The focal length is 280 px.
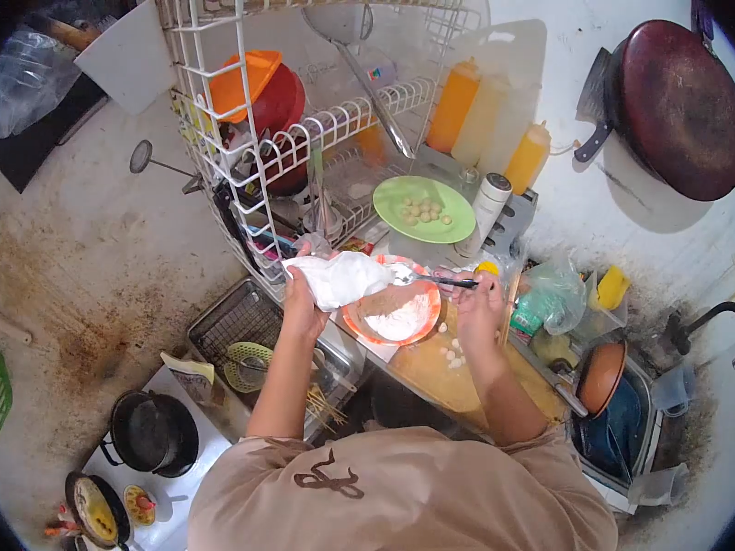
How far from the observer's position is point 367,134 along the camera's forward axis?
2.332 feet

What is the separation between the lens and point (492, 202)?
0.523m

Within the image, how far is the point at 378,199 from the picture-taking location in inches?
20.34

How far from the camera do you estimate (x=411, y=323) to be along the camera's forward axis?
21.40 inches

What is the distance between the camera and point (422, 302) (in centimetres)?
55.4

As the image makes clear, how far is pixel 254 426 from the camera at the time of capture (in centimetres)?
35.4

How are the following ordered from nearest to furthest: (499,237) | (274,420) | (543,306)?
(274,420)
(543,306)
(499,237)

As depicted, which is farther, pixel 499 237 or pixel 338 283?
pixel 499 237

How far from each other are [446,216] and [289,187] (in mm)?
319

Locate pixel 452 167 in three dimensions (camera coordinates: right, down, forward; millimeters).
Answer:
(198, -253, 603)

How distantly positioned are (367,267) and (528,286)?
1.347 ft

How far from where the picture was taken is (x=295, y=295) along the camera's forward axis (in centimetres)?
40.1

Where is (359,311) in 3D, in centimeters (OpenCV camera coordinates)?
(-1.5, 7.1, 55.5)

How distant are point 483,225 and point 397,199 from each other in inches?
7.89

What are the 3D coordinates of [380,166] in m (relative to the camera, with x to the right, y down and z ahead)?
(0.035, -0.297, 0.725)

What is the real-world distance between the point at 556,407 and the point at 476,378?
0.969ft

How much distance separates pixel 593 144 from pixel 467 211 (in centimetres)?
31.1

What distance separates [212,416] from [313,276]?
52.4cm

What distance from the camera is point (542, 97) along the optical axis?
15.50 inches

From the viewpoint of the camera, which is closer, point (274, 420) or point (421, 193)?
point (274, 420)

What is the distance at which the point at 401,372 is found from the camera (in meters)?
0.495

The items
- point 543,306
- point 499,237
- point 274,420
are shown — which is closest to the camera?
point 274,420
